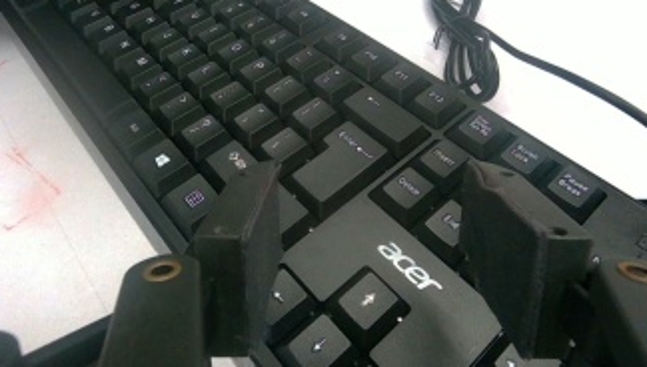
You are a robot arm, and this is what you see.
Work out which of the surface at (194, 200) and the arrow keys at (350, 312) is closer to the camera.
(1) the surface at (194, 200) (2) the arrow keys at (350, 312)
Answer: (2) the arrow keys at (350, 312)
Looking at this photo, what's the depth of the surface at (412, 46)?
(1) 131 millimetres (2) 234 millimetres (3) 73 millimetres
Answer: (2) 234 millimetres
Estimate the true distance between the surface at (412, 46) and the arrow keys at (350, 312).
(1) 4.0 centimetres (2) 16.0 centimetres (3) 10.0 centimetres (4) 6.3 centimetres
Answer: (2) 16.0 centimetres
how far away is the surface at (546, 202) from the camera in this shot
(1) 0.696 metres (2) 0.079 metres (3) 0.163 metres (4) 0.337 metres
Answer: (2) 0.079 metres
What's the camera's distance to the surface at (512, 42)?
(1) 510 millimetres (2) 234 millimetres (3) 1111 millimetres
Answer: (2) 234 millimetres
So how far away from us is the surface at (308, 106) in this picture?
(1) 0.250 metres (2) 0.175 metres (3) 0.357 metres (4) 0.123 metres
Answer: (2) 0.175 metres
